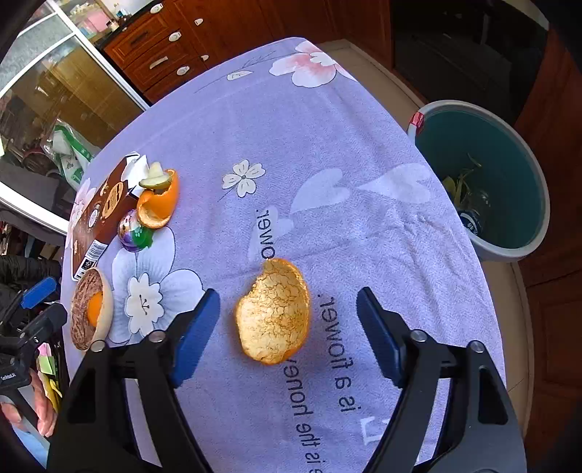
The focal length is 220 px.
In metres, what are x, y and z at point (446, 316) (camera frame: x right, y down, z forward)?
(0.104, 0.054, 0.113)

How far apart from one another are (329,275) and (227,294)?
0.250 feet

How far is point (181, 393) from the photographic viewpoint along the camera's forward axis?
0.141 m

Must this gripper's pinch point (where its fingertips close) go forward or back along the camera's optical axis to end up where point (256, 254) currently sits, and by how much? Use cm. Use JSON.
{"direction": "forward", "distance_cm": 3.5}

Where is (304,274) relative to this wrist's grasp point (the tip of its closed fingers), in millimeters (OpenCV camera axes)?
(10, -9, 21)

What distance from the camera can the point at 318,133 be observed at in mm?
189

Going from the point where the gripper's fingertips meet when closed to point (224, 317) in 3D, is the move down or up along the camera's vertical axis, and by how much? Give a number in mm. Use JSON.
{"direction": "down", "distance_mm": 25}

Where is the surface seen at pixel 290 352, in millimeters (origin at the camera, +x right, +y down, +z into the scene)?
(2, 70, 121)

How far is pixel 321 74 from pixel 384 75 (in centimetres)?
94.6

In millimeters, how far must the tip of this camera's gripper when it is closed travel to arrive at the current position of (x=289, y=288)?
9

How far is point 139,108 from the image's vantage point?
976mm

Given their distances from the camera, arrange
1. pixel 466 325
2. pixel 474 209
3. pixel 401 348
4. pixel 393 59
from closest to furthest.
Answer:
pixel 401 348, pixel 466 325, pixel 474 209, pixel 393 59

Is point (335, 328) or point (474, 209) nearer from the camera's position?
point (335, 328)

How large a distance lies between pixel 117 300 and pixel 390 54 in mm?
1145

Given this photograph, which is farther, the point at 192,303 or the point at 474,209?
the point at 474,209

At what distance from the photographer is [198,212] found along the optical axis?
0.642ft

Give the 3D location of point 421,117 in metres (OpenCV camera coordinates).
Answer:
(0.175, -0.153, 0.225)

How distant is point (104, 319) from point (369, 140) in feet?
0.990

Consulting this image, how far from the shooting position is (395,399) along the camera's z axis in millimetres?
103

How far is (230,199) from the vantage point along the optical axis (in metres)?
0.189

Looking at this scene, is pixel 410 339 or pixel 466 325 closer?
pixel 410 339

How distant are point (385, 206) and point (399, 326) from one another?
9.7cm

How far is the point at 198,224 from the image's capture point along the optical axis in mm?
191

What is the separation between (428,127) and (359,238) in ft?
0.798

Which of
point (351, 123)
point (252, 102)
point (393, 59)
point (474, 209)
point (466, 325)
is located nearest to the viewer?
point (466, 325)

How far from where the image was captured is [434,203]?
5.47 inches

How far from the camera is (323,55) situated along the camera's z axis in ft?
0.786
